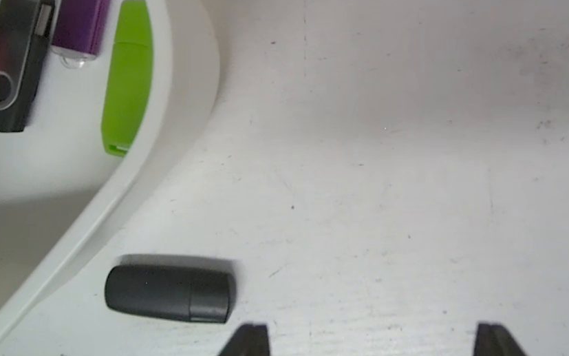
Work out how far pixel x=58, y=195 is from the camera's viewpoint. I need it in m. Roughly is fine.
About 0.22 meters.

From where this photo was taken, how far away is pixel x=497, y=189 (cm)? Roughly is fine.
About 17 centimeters.

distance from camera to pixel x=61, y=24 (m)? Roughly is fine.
About 0.20 meters.

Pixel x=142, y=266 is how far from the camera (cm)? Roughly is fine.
About 21 centimeters.

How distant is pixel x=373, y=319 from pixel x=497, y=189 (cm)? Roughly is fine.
About 7 centimeters.

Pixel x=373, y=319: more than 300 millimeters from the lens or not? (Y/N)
N.

